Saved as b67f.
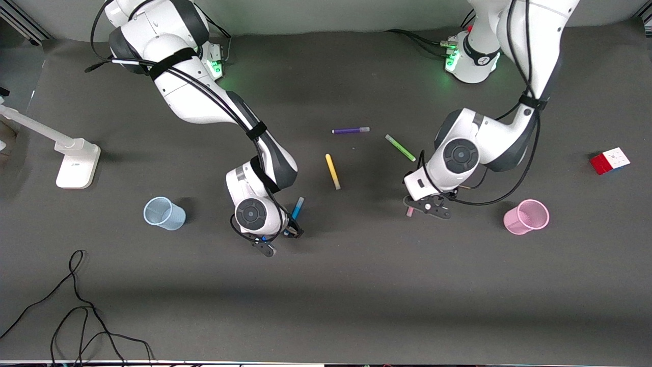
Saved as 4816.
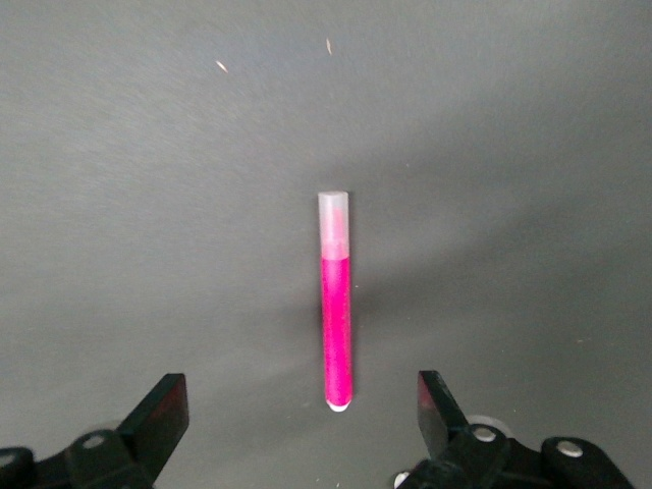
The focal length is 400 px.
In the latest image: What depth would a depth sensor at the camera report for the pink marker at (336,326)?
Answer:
roughly 226 mm
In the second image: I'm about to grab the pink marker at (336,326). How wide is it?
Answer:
roughly 17 mm
